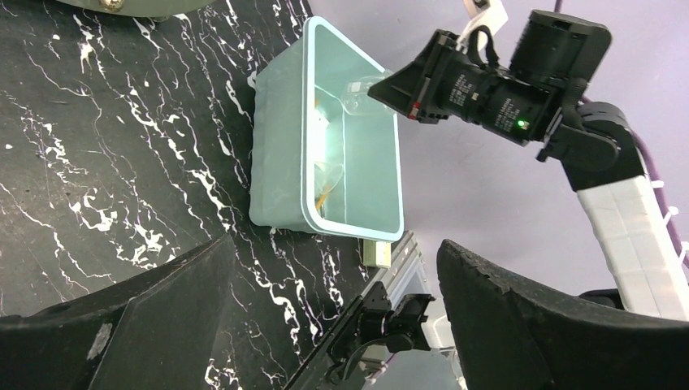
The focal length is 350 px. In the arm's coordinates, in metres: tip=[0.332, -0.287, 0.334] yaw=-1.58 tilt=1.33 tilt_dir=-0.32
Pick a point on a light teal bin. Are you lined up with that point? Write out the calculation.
Light teal bin: at (307, 154)
Where the gripper would land if it went straight down: (82, 277)
Gap right in the image ≈ 0.155 m
Gap up in the image ≈ 0.142 m
Image right, in the arm's axes = (cos(yaw), sin(yaw)) = (cos(-1.58), sin(-1.58)) = (-0.009, -1.000)
Image up, in the arm's axes = (-sin(yaw), cos(yaw)) = (1.000, -0.009)
Move = gap right × image right + gap up × image up = 0.155 × (-0.009, -1.000) + 0.142 × (1.000, -0.009) = (0.141, -0.156) m
Target = tip + move = (0.332, -0.287) + (0.141, -0.156) = (0.473, -0.443) m
Distance to move = √(0.141² + (-0.156)²) = 0.210 m
Lined up (within 0.02 m)? 0.210 ≥ 0.02, so no
